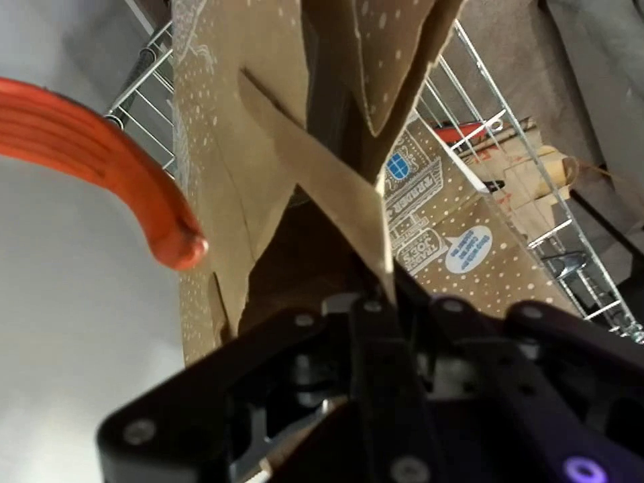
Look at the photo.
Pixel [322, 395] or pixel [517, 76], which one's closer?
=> Pixel [322, 395].
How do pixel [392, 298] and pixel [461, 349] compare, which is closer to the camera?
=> Pixel [461, 349].
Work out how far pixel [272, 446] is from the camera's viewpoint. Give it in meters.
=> About 0.112 meters.
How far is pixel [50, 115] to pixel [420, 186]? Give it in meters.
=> About 0.482 meters.
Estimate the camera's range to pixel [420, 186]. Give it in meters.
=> About 0.579 meters.
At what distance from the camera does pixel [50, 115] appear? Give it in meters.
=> About 0.138 meters.
